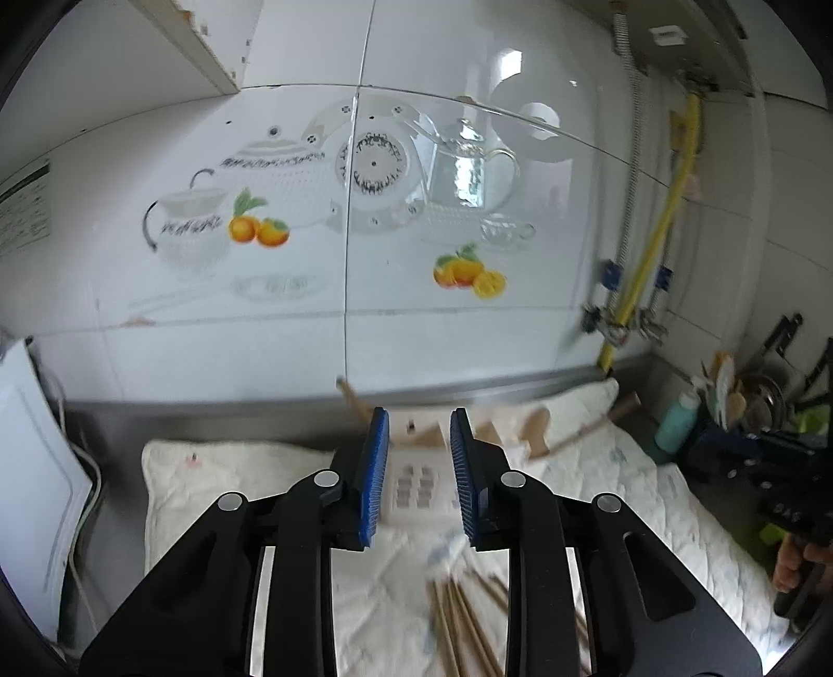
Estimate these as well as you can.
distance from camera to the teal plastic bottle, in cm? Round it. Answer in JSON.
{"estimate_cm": 44}

